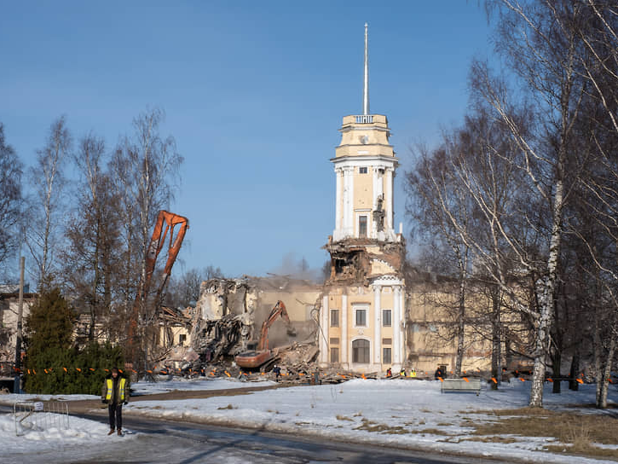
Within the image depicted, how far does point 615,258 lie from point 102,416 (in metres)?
16.6

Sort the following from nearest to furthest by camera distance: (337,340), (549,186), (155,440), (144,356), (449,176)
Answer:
(155,440) < (549,186) < (449,176) < (144,356) < (337,340)

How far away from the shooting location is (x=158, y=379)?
150ft

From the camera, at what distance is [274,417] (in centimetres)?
2193

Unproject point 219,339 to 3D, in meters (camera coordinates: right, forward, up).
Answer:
(-7.63, 64.40, -9.12)

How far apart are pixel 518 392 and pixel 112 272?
20.7 m

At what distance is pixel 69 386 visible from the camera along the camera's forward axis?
3084 centimetres

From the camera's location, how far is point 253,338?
6617cm

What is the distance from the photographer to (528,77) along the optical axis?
24028 mm

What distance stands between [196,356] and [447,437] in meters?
46.6

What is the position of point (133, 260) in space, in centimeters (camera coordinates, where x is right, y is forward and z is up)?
(-924, 3984, -150)

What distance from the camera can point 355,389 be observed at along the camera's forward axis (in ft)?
123

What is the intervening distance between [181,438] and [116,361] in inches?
560

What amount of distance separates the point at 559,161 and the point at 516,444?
10.8m

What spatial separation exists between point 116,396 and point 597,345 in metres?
16.8

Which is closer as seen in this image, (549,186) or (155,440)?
(155,440)

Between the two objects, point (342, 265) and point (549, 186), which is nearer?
point (549, 186)

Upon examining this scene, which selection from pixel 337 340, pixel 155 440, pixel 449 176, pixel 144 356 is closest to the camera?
pixel 155 440

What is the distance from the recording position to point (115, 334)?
38723 mm

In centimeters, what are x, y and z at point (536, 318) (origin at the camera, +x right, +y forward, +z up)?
(755, 2485, -287)

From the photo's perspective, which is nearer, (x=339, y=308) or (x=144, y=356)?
(x=144, y=356)

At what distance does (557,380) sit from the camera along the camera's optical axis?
33.5 m

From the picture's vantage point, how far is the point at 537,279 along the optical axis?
27457 millimetres
